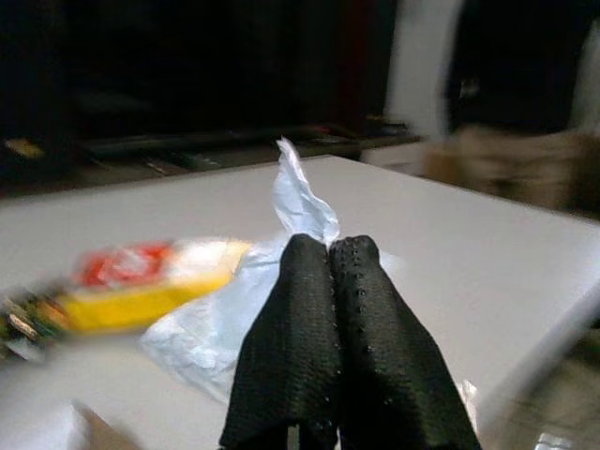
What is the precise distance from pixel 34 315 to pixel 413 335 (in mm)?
336

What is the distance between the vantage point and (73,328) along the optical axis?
323 mm

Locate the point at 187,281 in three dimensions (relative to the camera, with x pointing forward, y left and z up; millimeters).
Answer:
(324, 94, -52)

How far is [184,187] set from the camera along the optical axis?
79.8 centimetres

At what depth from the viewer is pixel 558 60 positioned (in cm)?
87.4

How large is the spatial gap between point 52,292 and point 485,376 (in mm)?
371

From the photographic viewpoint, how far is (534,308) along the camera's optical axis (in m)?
0.387

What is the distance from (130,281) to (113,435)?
129 millimetres

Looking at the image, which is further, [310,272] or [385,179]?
[385,179]

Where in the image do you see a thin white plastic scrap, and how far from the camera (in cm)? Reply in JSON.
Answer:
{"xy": [298, 198], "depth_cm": 12.5}

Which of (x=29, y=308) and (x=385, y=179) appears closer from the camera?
(x=29, y=308)

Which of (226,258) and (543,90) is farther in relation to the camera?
(543,90)

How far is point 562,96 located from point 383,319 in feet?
3.488

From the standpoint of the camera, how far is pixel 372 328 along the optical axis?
63 mm

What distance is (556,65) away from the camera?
87.7 centimetres

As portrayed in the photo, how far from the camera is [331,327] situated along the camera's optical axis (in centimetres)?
6.4

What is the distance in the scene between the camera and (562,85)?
0.879 m

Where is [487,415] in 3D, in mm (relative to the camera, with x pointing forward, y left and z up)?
(270, -136, -139)
